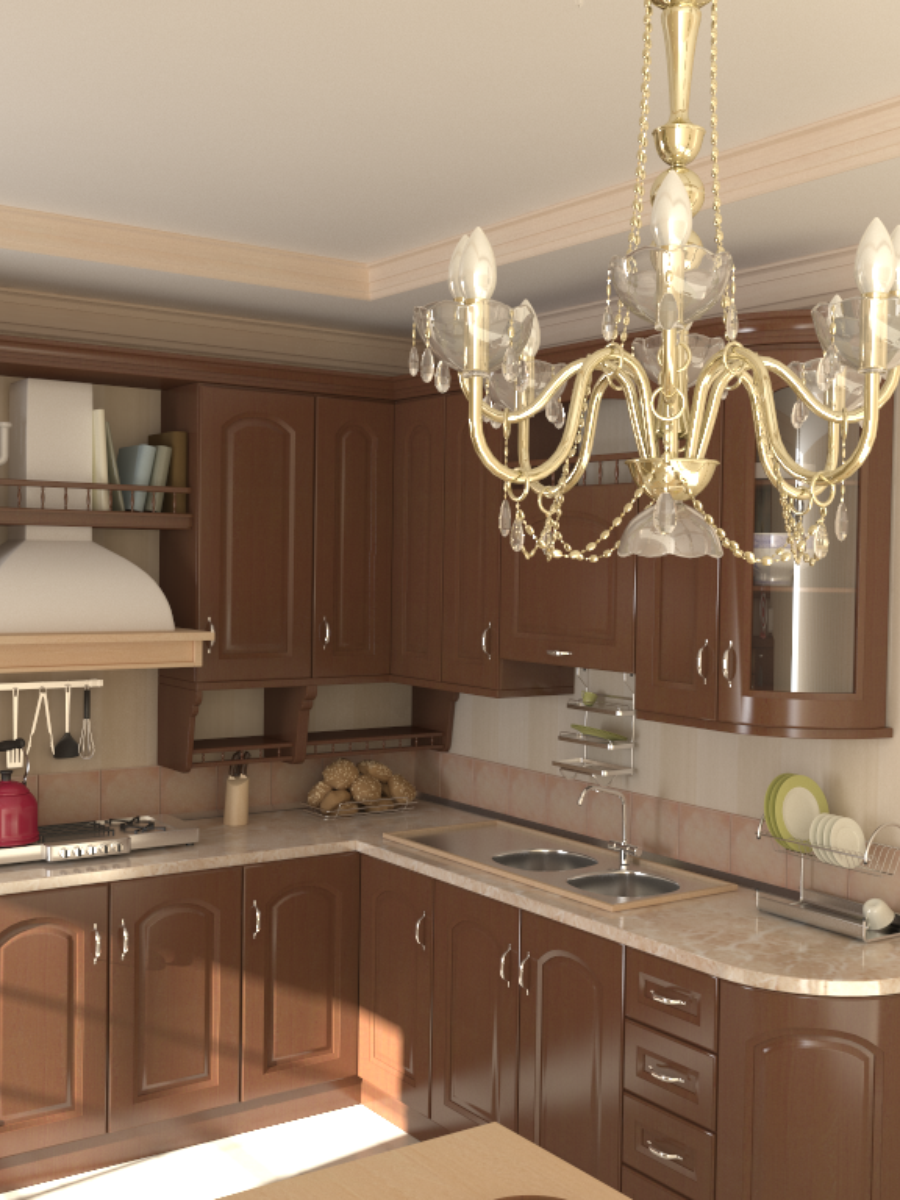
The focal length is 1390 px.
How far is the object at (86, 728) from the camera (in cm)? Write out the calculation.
Edges: (87, 685), (87, 759)
Real span ≈ 23.0 cm
Apparent span = 759 − 685 = 74 px
Distance = focal length × real span / apparent span = 1390 × 23.0 / 74 = 432.0 cm
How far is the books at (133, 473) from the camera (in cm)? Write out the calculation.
Edges: (139, 444), (126, 507)
Real span ≈ 20.1 cm
Apparent span = √((139 − 126)² + (507 − 444)²) = 64 px
Distance = focal length × real span / apparent span = 1390 × 20.1 / 64 = 436.5 cm
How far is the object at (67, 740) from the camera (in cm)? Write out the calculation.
Edges: (67, 687), (67, 758)
Real span ≈ 22.1 cm
Apparent span = 758 − 687 = 71 px
Distance = focal length × real span / apparent span = 1390 × 22.1 / 71 = 432.7 cm
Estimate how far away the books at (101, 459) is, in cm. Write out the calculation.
Edges: (98, 408), (102, 510)
Real span ≈ 31.3 cm
Apparent span = √((102 − 98)² + (510 − 408)²) = 102 px
Distance = focal length × real span / apparent span = 1390 × 31.3 / 102 = 426.5 cm
